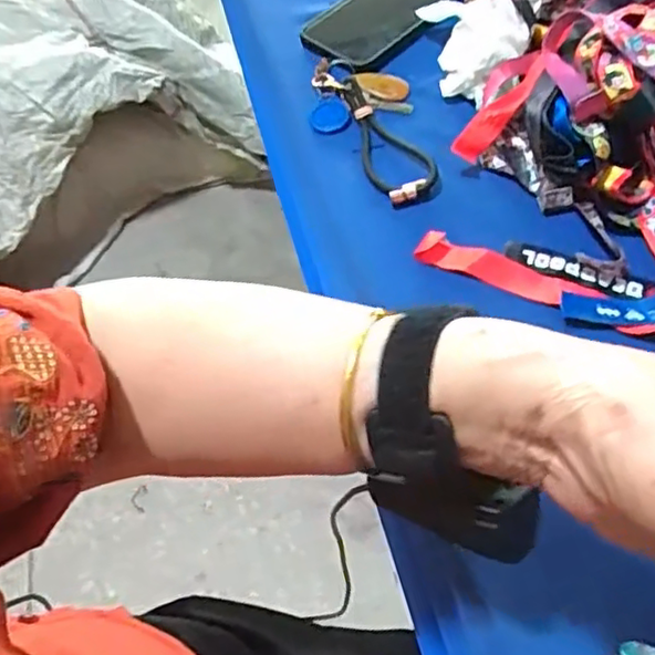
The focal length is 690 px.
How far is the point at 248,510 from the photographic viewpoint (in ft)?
3.707

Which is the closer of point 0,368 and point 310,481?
point 0,368

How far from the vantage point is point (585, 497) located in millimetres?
220

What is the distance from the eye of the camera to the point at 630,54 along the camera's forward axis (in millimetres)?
415

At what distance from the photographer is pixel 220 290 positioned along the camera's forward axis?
0.314 m

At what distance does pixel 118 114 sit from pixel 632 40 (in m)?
1.057

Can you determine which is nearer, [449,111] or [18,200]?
[449,111]

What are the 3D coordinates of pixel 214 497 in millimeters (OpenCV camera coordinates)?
(-180, 271, 1134)

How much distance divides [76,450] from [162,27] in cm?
126.8

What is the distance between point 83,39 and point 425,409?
1316mm

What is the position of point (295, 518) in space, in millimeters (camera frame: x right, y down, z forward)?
(-49, 301, 1116)

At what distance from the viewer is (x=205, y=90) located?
1342 millimetres

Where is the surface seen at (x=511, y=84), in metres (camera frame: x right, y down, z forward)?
(0.130, -0.172, 0.477)

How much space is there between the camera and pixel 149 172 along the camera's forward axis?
1.401 metres

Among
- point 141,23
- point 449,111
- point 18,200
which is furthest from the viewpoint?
point 141,23

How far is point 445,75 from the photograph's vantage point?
1.723ft

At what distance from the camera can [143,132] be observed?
1.325m

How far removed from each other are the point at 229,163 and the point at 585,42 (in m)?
1.071

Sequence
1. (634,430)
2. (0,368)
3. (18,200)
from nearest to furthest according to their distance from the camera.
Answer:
(634,430), (0,368), (18,200)

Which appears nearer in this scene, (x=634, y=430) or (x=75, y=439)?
(x=634, y=430)

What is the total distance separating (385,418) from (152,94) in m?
1.173

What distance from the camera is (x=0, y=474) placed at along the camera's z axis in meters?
0.263

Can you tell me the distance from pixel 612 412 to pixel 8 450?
209mm
